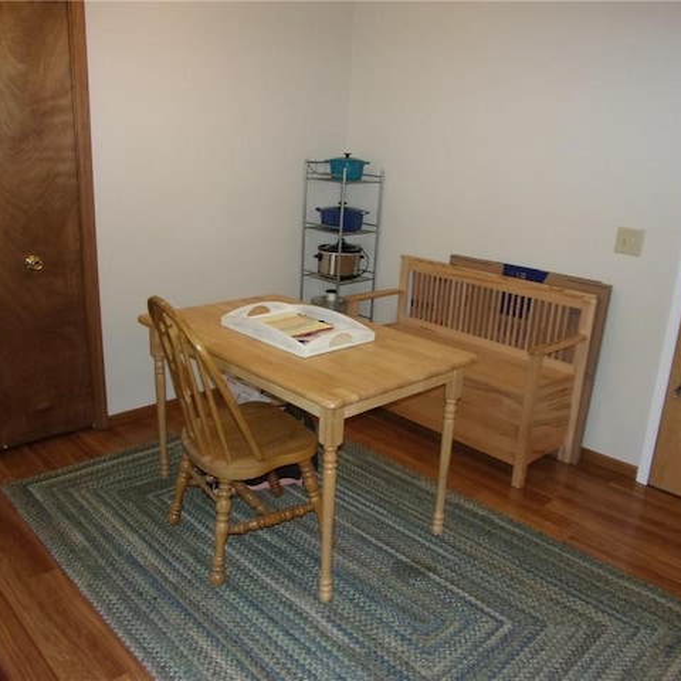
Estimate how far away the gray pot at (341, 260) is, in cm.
379.5
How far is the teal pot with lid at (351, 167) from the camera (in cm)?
369.1
